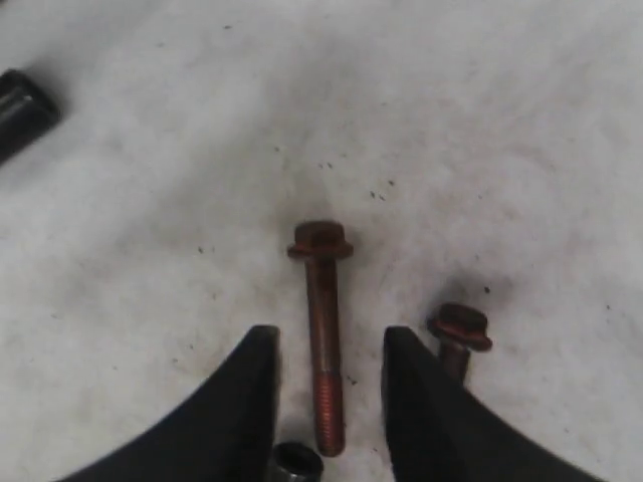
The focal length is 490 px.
camera range to the table at column 523, row 122 (inches): 6.5
camera range to pixel column 622, row 38 (inches): 6.5
the sleeve at column 296, row 464 distance to camera (inches): 6.2
distance camera to pixel column 595, row 34 (inches): 6.5
pixel column 244, row 61 camera range (inches): 6.0
